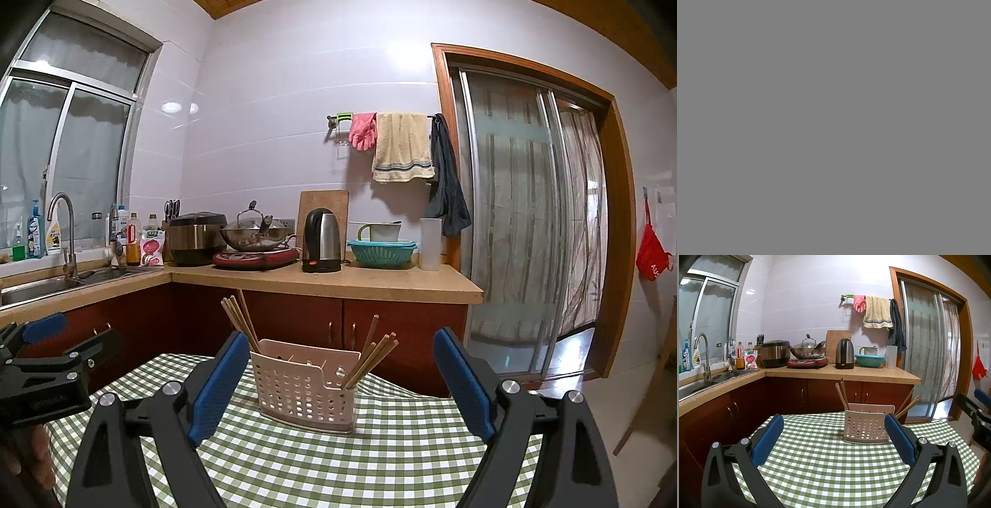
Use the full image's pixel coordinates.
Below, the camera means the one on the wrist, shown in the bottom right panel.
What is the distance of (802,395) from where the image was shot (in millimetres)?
848

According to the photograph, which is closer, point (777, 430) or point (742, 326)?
point (777, 430)

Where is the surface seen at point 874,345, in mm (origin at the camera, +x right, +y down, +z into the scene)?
(420, -384, 1221)

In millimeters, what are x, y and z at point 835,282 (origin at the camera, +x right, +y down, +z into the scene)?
(9, -1153, 1087)

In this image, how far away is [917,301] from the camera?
1.173 metres

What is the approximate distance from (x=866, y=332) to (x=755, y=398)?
1204mm

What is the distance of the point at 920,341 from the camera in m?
1.334

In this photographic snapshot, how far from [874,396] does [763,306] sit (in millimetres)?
1787

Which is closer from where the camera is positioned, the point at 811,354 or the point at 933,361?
the point at 811,354

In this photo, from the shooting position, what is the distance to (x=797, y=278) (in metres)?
1.115

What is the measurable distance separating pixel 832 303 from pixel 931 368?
1.603 meters

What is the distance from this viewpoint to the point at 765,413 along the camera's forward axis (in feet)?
2.824

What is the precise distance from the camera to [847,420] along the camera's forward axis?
1.348 feet

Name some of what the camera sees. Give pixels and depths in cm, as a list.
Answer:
- bench (826, 469): 30.7 cm
- white perforated utensil holder (865, 427): 40.1 cm

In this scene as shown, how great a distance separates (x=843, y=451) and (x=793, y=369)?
0.677 meters

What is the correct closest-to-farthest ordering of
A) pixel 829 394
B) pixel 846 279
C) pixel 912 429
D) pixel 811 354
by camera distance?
pixel 912 429, pixel 829 394, pixel 811 354, pixel 846 279

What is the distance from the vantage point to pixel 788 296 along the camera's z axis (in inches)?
47.16

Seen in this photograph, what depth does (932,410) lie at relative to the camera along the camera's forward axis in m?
1.406
